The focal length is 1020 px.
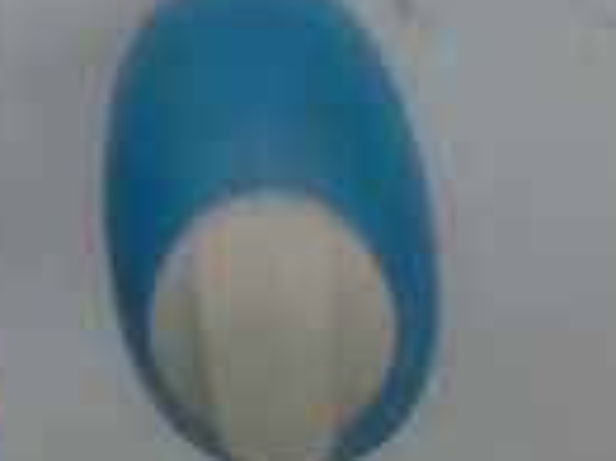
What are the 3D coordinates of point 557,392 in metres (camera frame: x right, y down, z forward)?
(0.074, 0.049, 0.343)

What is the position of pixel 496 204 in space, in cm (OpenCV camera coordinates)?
(5.5, -0.9, 33.0)

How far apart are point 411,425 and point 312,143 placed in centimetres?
20.4

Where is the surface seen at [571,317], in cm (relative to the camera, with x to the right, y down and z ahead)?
(7.8, 2.6, 33.8)

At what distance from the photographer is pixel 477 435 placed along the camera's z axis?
1.133 feet

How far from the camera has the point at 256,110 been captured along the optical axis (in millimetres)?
157

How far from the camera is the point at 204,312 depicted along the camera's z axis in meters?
0.135

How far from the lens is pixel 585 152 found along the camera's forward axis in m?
0.328

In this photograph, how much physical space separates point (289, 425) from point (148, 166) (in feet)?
0.155

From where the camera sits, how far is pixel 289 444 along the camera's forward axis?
0.438 feet

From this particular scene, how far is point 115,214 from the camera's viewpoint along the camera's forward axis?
163 millimetres

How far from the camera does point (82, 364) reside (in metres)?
0.335

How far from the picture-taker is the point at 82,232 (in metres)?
0.326

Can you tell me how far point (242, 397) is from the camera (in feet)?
0.436
